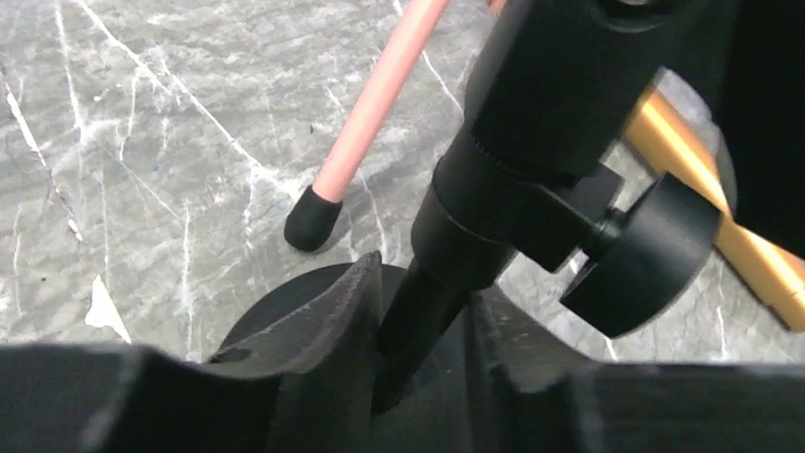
Is the gold microphone beyond where the jaws end up after a 3.5 centimeters advance along their pointing direction? -> Yep.
which way to nudge the arm for the gold microphone, left or right -> Right, as far as I can tell.
